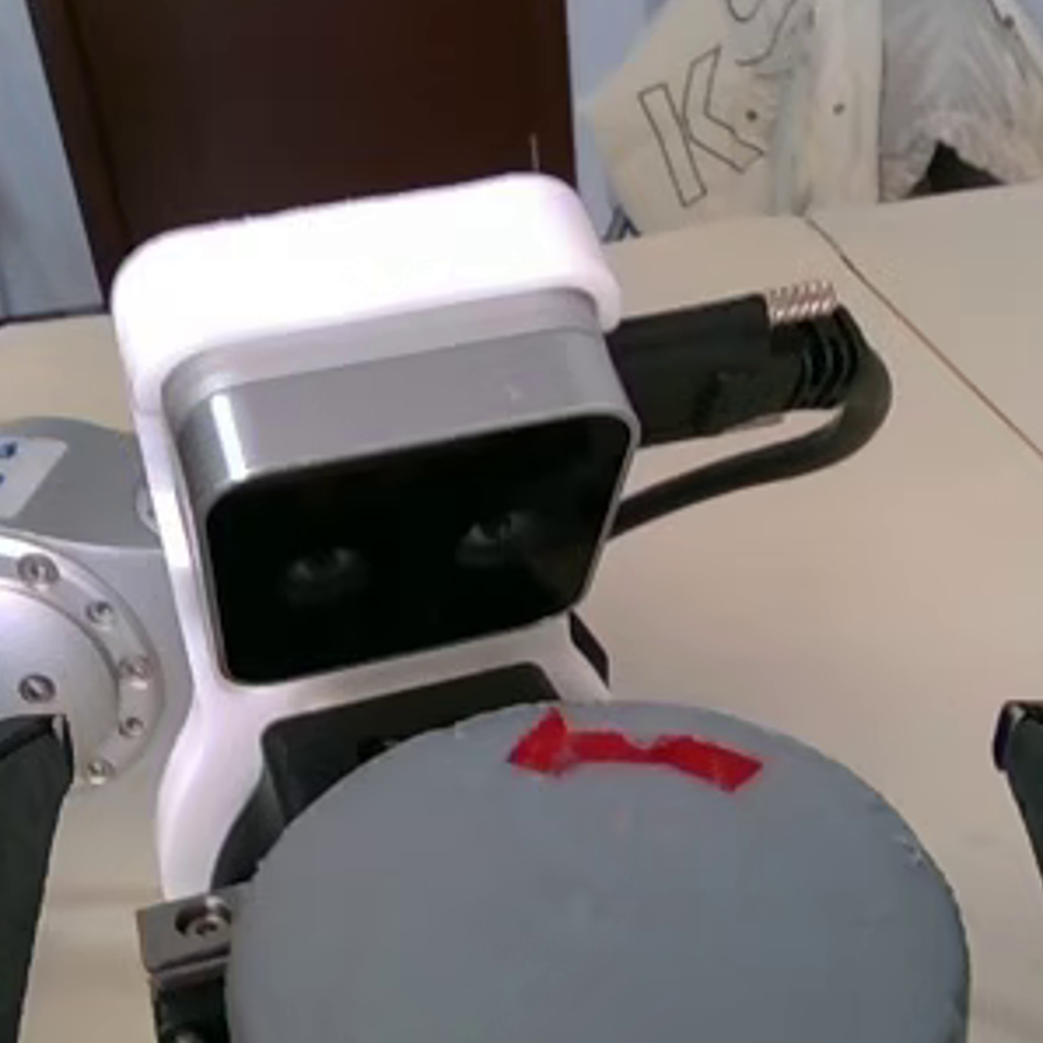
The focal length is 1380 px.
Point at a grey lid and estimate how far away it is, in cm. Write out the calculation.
Pixel: (600, 1037)
Edge pixels: (232, 1018), (964, 1018)
Span in pixels = 964 - 232 = 732 px
Physical span ~ 4.3 cm
Distance from the camera = focal length * physical span / span in pixels = 1380 * 4.3 / 732 = 8.1 cm
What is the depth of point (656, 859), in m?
0.087
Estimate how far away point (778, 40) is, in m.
1.258
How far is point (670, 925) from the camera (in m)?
0.083
